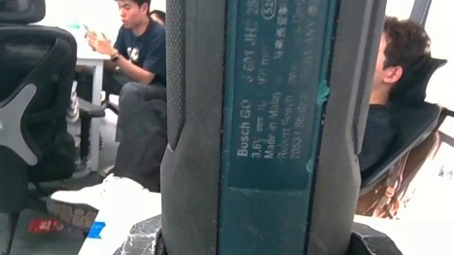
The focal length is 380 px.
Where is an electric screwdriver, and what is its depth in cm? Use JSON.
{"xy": [273, 31], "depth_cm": 5.5}
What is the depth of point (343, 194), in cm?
6.6
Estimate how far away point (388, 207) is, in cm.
124.0
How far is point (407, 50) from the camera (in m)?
1.10
